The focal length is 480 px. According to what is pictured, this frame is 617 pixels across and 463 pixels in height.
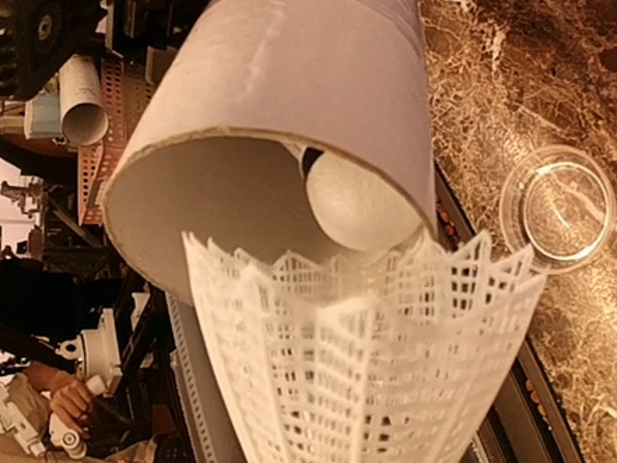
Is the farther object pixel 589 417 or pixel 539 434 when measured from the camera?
pixel 539 434

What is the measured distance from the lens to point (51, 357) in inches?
34.01

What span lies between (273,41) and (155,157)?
34 millimetres

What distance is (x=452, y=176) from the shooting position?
29.0 centimetres

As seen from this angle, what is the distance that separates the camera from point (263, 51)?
8.4cm

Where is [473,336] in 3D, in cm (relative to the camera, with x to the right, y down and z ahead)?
(2.0, 1.3, 5.5)

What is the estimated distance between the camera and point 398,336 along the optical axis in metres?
0.052

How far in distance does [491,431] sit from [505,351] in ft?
0.770

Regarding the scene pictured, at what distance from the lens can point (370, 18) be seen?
10.1cm

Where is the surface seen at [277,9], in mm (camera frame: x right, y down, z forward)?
(-7, -48, 95)

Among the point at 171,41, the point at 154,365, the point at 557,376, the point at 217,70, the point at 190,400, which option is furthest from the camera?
the point at 154,365

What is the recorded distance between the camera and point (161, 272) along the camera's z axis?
106 mm

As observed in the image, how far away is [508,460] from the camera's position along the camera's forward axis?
0.242 meters

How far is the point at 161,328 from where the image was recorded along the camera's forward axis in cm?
72.9

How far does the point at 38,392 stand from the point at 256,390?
0.996m

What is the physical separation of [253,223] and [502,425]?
21.3cm

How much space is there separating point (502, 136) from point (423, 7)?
0.124m

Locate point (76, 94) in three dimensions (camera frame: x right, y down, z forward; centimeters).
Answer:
(-31.9, -18.7, 58.8)

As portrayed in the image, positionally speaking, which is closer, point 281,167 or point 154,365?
point 281,167

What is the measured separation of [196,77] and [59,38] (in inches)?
2.65

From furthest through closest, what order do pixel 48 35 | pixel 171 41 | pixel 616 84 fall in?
pixel 616 84, pixel 171 41, pixel 48 35

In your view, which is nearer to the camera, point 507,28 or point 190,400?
point 507,28

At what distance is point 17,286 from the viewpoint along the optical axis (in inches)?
96.50
